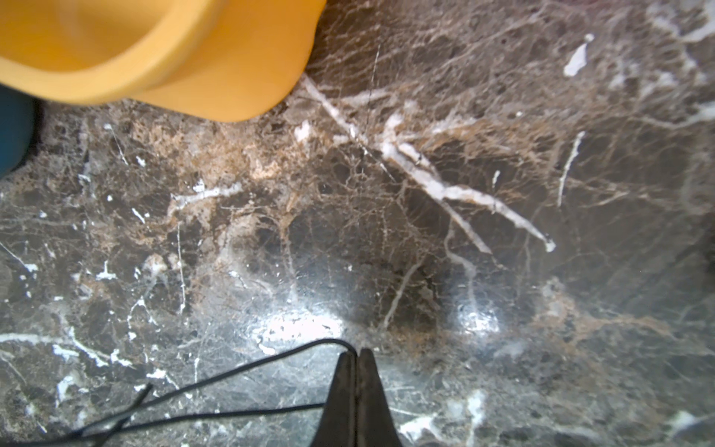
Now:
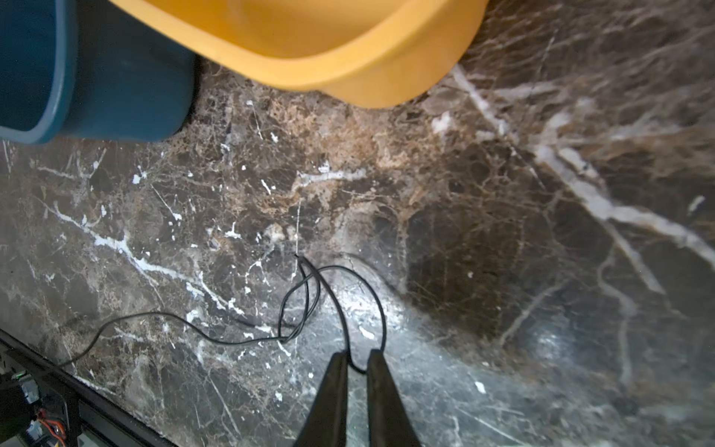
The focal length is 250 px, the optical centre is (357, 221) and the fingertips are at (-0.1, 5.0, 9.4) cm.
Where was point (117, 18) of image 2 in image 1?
out of view
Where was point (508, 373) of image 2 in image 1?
[396, 353]
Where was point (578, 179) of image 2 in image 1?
[416, 168]
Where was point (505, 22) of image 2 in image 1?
[339, 40]
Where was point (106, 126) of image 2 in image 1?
out of view
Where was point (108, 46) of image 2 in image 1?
out of view
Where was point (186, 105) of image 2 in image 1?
[24, 134]
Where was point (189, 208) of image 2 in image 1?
[47, 254]
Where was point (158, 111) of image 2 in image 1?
out of view
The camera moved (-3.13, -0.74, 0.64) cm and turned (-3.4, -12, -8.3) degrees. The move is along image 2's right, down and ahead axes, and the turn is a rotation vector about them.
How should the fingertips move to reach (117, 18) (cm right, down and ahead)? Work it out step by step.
Same point in image 1: out of view, so can't triangulate
Depth by eye ≈ 11.5 cm
Right of the camera ≈ -11.1 cm
Down from the camera ≈ -8.8 cm
From the fingertips = (right, down, depth) − fingertips = (-11.1, -8.8, 11.5) − (-0.1, 5.0, 9.4) = (-11.0, -13.8, 2.1) cm
Between the fingers? no
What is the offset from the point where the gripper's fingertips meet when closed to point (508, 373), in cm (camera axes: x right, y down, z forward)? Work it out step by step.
Same point in image 1: (396, 353)
Lens distortion: small
With the camera's turn undone = (396, 353) rotated by (3.4, 12, 8.3) degrees = (431, 348)
Parallax in x = 431 − 508 = -77 px
Pixels from centre = 431 − 357 = 74 px
Depth = (focal length × move right − pixels from centre × move ahead) / parallax = (250 × (-3.13) − 74 × 0.64) / (-77) = (-782.5 − 47.36) / (-77) = -829.86 / (-77) = 10.8 cm
Right of the camera ≈ 6.5 cm
Down from the camera ≈ 6.2 cm
From the fingertips = (right, down, depth) − fingertips = (6.5, 6.2, 10.8) − (-0.1, 5.0, 9.4) = (6.6, 1.2, 1.4) cm
Between the fingers? no
